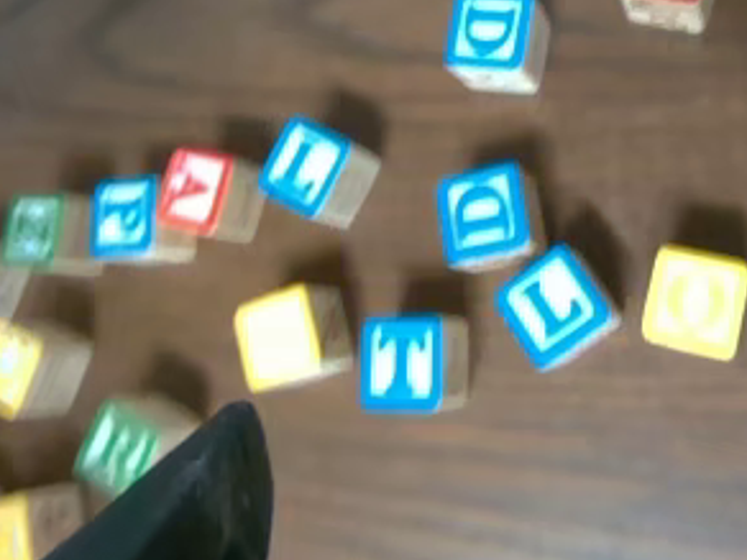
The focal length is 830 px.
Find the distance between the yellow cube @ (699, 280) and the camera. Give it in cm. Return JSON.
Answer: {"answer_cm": 26.7}
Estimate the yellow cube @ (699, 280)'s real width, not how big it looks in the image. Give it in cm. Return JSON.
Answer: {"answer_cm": 3.0}
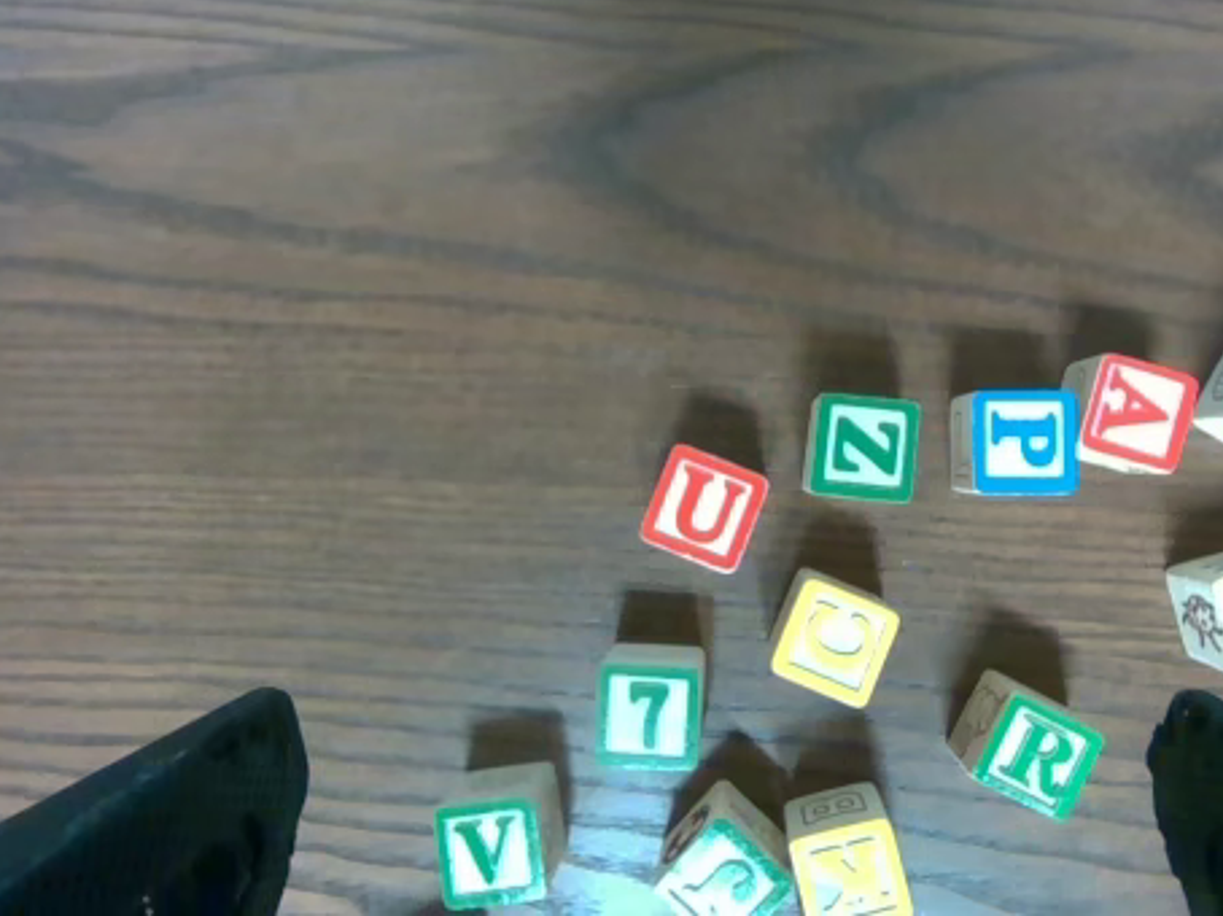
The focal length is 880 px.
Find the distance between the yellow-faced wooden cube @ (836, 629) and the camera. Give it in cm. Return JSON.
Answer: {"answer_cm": 25.4}
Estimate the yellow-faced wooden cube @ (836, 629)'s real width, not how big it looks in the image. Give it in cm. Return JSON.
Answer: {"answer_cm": 3.3}
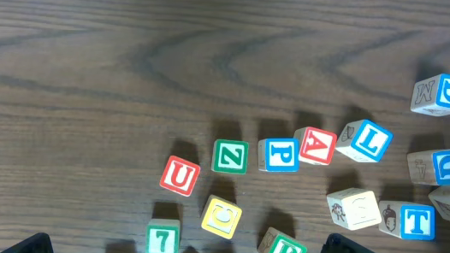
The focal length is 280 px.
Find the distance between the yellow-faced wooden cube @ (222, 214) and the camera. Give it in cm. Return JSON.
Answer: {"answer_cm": 25.4}
